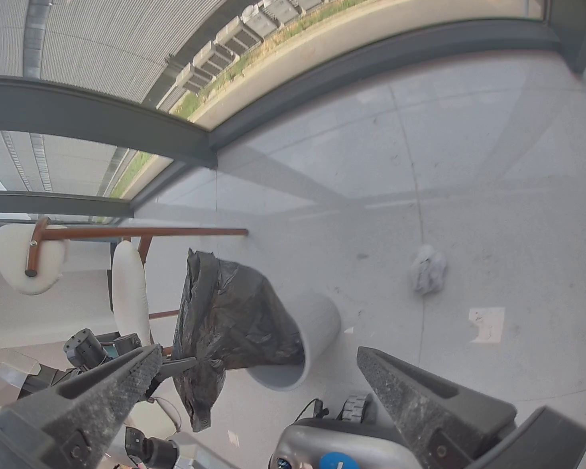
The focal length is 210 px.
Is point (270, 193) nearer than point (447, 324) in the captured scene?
No

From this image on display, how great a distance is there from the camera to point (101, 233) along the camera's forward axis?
377mm

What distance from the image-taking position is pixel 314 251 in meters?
0.63

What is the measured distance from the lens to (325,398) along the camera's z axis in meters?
0.57

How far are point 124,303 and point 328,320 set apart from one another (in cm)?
59.9

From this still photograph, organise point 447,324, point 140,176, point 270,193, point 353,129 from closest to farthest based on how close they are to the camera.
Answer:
point 447,324
point 353,129
point 270,193
point 140,176

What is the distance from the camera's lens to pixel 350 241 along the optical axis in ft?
1.88

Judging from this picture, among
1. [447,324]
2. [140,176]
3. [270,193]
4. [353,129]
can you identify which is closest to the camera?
[447,324]

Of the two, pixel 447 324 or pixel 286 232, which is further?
pixel 286 232

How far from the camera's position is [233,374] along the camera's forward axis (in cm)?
80.0

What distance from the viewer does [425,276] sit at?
0.42 meters

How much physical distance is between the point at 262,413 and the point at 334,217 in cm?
84.9

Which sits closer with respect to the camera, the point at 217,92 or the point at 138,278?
the point at 138,278

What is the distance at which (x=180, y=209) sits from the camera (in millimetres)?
1095

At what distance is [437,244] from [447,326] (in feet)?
0.66

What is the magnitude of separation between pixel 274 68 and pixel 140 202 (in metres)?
1.58

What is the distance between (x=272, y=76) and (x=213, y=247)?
28.71 inches

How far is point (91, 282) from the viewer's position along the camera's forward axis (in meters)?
1.91

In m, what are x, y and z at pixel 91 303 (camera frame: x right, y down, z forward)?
(-2.619, 0.867, 1.865)

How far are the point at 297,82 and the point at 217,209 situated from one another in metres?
0.61

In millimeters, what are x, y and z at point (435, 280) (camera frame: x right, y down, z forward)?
(323, 97, 421)

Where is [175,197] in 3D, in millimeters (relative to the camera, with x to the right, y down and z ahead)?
(-704, -238, 1136)

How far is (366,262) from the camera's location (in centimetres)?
54.6
